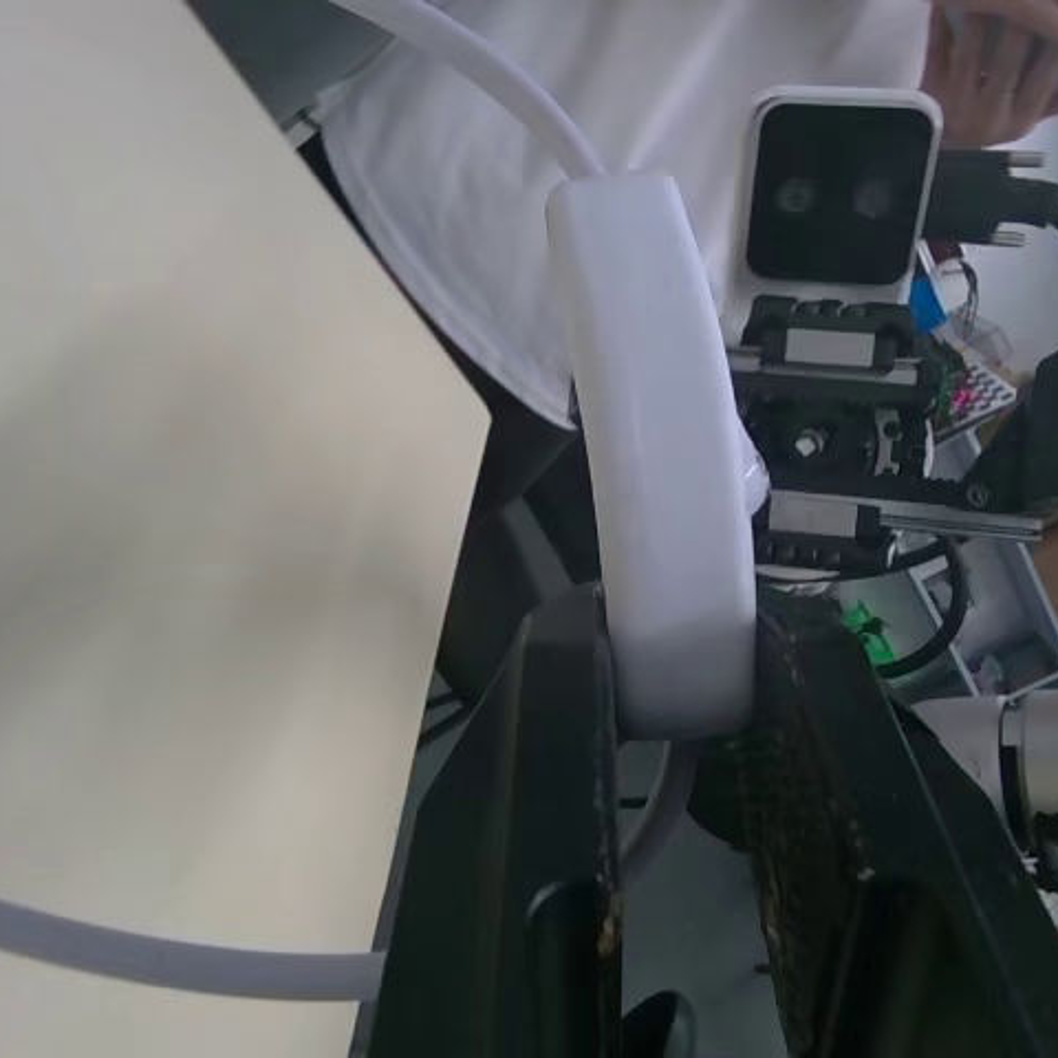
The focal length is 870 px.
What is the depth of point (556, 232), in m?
0.094
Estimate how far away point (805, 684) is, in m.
0.073
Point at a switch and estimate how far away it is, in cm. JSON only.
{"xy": [649, 508], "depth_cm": 8.3}
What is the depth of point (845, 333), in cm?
19.8
